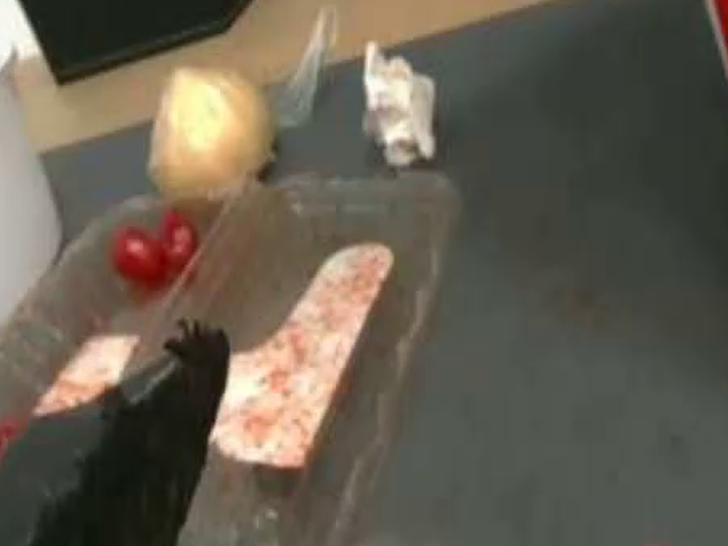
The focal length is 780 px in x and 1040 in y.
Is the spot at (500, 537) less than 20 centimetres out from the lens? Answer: no
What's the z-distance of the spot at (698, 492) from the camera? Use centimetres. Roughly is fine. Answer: ~23 centimetres
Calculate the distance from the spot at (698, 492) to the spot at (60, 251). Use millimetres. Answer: ~449 millimetres
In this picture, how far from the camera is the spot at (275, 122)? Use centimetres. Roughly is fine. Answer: ~56 centimetres
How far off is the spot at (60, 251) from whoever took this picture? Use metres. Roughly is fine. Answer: ~0.56 metres
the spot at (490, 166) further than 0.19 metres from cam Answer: yes
